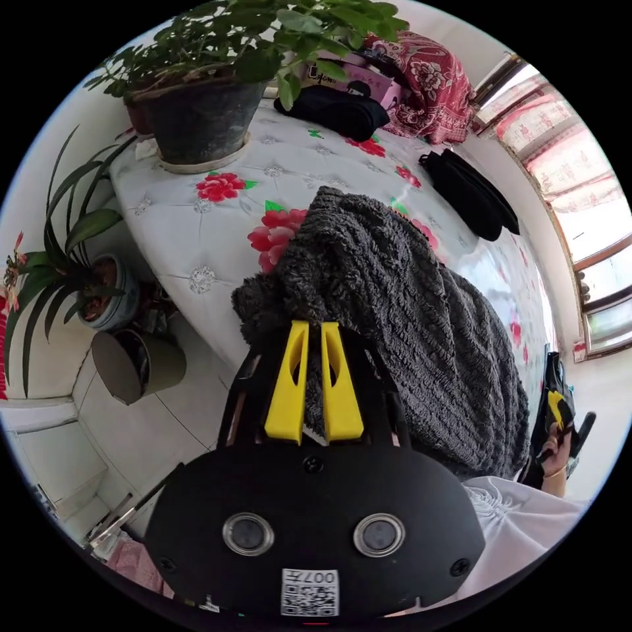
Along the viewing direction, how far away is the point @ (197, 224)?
19.2 centimetres
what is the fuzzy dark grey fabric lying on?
it's lying on a white cover with a red flower print.
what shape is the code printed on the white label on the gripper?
the code is square.
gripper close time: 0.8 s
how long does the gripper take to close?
0.8 s
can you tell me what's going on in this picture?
a gripper with yellow fingers is at a fuzzy dark grey cloth on a flower-patterned surface, with potted plants, folded black cloth and a window around it.
